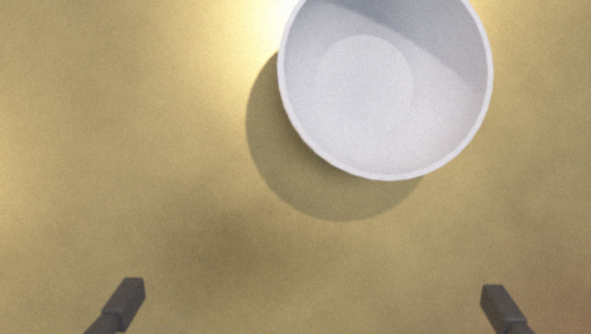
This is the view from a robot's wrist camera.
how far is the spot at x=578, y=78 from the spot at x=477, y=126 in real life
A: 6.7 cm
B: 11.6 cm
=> B
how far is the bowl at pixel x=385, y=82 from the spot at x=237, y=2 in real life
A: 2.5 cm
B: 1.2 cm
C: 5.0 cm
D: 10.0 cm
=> D
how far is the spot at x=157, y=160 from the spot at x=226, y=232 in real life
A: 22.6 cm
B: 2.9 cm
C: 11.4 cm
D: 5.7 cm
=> D
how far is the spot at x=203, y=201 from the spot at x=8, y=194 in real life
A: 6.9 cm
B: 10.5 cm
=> B
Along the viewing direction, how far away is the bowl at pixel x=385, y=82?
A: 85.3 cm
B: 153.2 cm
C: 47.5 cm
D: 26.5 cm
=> D
